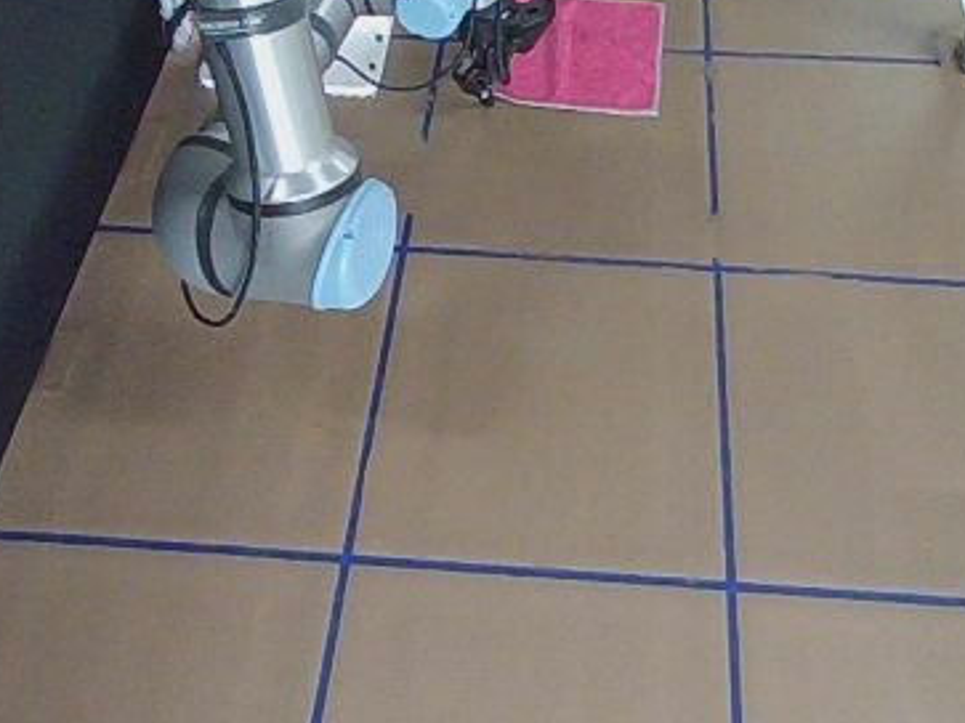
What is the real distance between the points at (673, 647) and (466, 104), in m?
0.784
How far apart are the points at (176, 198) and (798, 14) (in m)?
1.032
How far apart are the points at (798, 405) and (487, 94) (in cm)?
58.4
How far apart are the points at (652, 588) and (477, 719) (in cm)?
21.5
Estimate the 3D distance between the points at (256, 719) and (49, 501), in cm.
33.9
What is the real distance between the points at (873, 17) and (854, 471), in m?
0.779
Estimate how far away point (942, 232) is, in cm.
127.3
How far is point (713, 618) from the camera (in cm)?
99.0
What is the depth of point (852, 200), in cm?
130.5
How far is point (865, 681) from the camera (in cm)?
95.4
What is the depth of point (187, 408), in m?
1.127
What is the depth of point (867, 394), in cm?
113.6
